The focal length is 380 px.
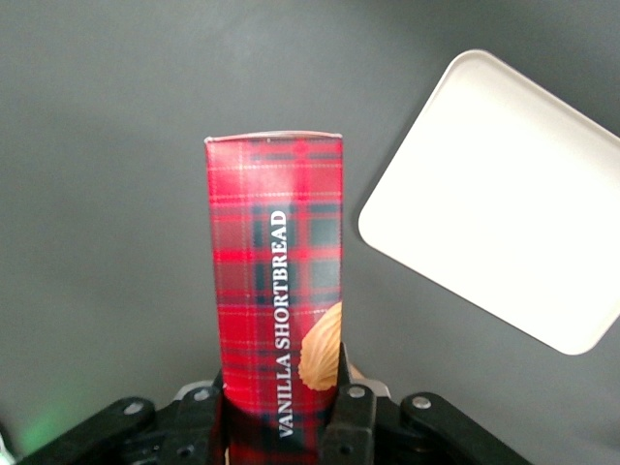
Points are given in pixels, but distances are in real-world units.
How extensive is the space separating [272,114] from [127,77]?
18.1 centimetres

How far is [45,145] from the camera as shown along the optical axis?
1.541 feet

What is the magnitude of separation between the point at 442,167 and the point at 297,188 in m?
0.406

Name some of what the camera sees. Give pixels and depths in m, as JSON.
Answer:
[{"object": "red cookie box", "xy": [275, 282], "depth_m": 0.114}, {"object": "tray", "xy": [503, 199], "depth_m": 0.482}]

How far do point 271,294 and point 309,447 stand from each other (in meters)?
0.052

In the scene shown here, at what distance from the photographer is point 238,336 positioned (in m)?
0.119

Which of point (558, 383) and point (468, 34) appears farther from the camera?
point (558, 383)

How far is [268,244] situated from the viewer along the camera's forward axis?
0.112 metres

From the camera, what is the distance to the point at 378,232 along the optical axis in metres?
0.489

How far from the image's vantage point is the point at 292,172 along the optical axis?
10.8 cm

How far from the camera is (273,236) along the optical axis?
0.366 ft

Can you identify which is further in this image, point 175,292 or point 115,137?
point 175,292

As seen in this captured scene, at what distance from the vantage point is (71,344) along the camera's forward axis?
20.86 inches

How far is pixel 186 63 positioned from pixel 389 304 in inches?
15.80

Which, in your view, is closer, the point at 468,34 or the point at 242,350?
the point at 242,350

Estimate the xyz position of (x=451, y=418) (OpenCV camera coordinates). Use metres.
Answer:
(0.037, 0.049, 0.100)

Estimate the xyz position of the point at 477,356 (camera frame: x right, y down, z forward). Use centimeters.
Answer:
(23.3, 16.9, 53.1)

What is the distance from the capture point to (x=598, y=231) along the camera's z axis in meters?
0.492
